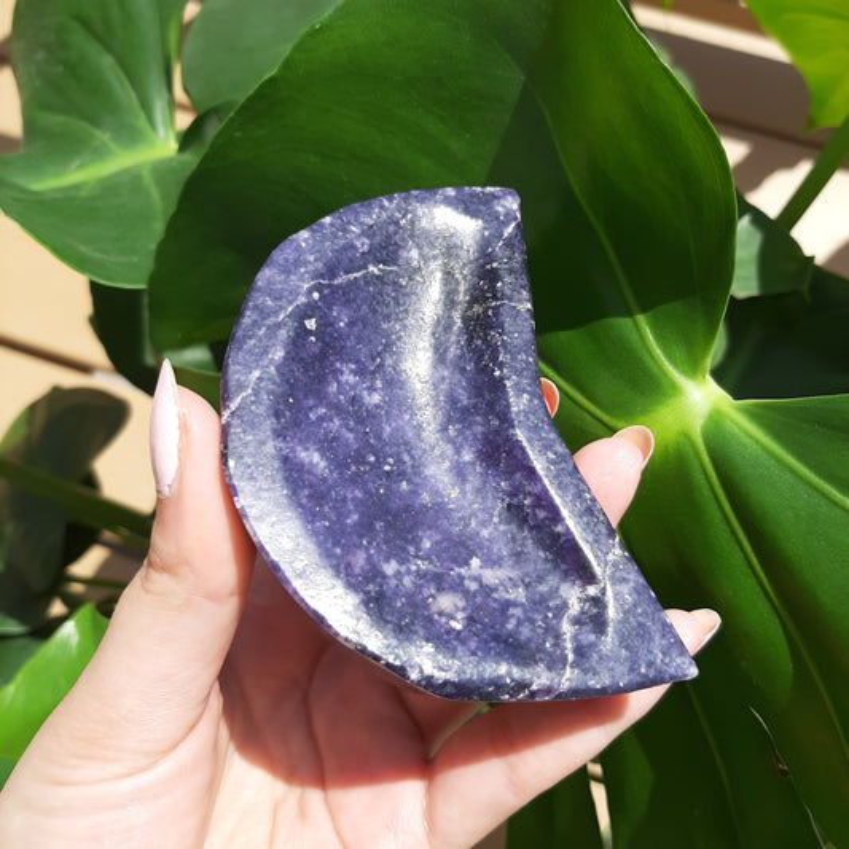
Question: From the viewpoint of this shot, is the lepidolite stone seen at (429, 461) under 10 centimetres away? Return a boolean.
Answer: False

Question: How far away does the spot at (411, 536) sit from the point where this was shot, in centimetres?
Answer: 24.2 centimetres

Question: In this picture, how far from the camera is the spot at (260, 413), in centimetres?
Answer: 23.4 centimetres

